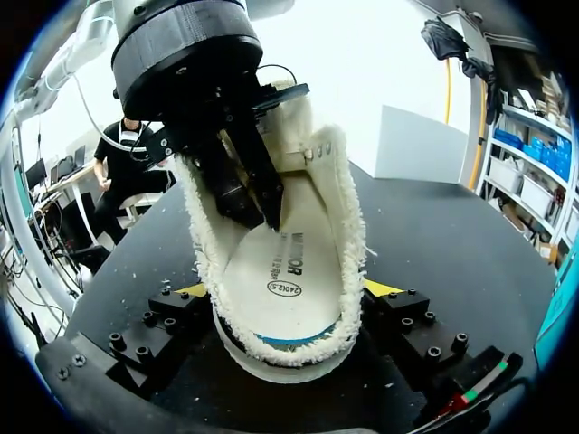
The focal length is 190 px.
Q1. Do you think the point at 352,132 or the point at 225,116 is closer to the camera?
A1. the point at 225,116

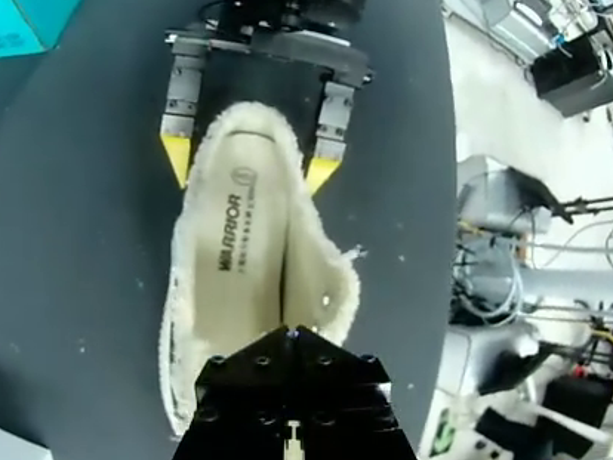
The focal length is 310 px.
Q2. Do you think the point at 39,117 or the point at 532,198 is closer to the camera?
A2. the point at 39,117

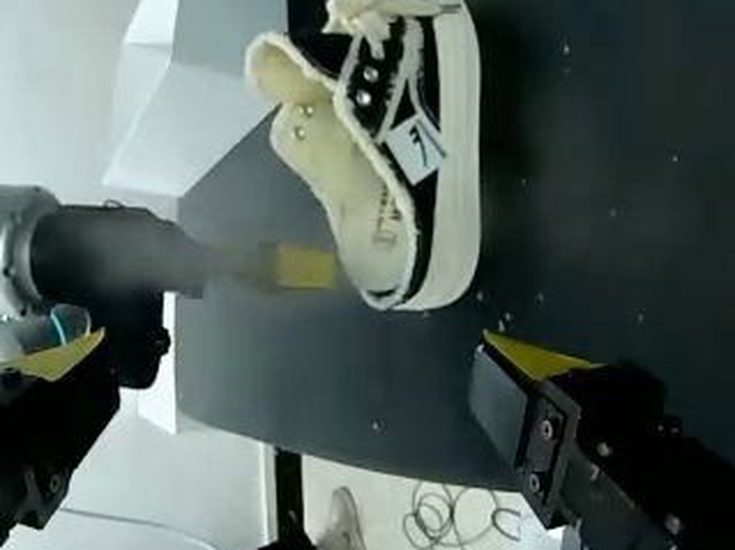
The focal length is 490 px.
Q3. Do you think the point at 461,192 or the point at 137,426 is closer to the camera?
A3. the point at 461,192

